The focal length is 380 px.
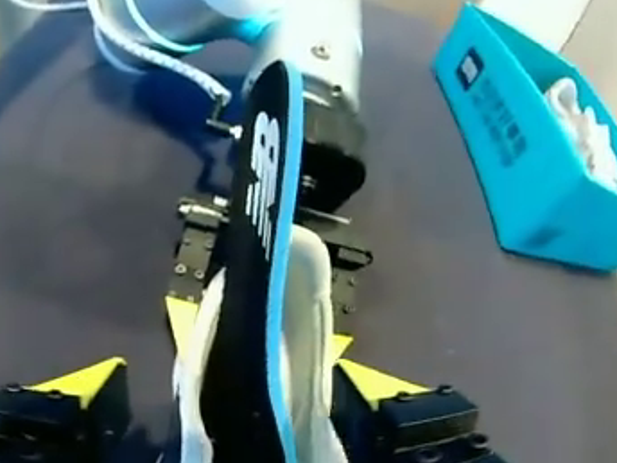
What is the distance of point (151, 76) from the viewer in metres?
0.38

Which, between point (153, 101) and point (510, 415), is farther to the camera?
point (153, 101)

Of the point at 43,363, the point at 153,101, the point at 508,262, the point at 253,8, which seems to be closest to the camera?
the point at 43,363

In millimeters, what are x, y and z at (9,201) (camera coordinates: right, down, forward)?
(-254, -26, 250)

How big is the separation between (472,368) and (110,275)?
1.048 ft

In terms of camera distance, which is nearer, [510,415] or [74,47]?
[510,415]

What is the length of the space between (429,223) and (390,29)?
1.471ft

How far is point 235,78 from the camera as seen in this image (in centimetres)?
41.9

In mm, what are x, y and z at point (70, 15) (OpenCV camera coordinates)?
(-338, -331, 414)

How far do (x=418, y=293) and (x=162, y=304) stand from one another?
0.722 ft

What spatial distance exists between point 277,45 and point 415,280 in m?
0.23

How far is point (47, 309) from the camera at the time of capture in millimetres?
221

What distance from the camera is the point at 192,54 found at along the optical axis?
0.42m

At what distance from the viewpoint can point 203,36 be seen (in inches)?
11.08

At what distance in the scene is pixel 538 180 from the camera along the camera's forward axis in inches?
13.80

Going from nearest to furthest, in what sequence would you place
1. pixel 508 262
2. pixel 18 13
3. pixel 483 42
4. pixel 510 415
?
pixel 510 415, pixel 508 262, pixel 483 42, pixel 18 13

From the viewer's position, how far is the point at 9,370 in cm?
18.8

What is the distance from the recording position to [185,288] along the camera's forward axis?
0.706 feet

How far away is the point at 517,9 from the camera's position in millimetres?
1304

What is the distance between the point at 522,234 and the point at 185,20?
1.299 ft

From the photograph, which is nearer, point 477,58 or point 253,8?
point 253,8

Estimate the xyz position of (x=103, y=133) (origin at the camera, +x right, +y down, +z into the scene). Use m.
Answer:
(-0.196, -0.097, 0.318)

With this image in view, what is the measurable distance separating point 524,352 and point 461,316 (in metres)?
0.10
